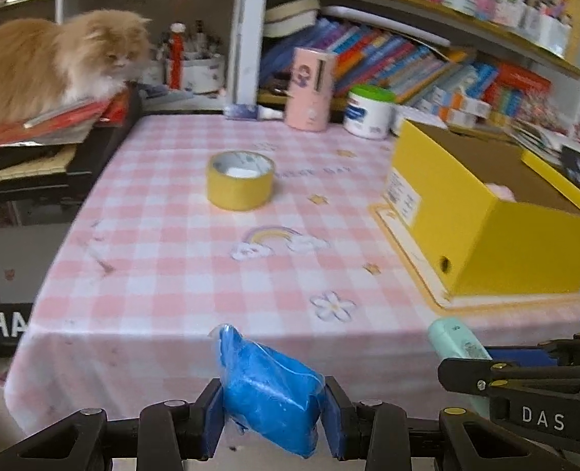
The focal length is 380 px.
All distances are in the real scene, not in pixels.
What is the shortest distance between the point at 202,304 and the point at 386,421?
0.828 ft

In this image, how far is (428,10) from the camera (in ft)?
2.439

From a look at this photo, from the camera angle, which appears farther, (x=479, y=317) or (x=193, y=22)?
(x=193, y=22)

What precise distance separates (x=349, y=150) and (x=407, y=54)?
37.8 cm

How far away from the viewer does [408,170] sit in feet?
1.540

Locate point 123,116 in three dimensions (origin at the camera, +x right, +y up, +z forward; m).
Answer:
(-0.283, 0.217, 0.603)

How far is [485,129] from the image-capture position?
3.064ft

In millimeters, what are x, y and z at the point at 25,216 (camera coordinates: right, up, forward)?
(-725, 81, 879)

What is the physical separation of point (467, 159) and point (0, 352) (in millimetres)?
1328

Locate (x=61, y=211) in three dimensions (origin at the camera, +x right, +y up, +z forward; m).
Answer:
(-0.607, 0.085, 0.897)

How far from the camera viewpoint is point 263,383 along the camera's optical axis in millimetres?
125

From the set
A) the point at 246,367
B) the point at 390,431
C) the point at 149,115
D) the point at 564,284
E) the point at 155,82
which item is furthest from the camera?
the point at 155,82

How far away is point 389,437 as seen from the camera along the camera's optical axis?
76 millimetres

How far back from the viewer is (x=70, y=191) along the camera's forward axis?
1.633 ft

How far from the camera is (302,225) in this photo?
0.443 m

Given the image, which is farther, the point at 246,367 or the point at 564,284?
the point at 564,284

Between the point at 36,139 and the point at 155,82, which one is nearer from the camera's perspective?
the point at 36,139

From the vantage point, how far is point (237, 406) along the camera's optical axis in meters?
0.124

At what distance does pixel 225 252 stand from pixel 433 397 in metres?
0.283

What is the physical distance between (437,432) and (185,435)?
0.066 meters

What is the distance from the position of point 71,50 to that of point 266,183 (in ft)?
1.460

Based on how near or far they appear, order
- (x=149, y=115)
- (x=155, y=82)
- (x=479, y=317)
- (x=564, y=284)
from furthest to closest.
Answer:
(x=155, y=82), (x=149, y=115), (x=564, y=284), (x=479, y=317)

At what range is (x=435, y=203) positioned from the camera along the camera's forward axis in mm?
408
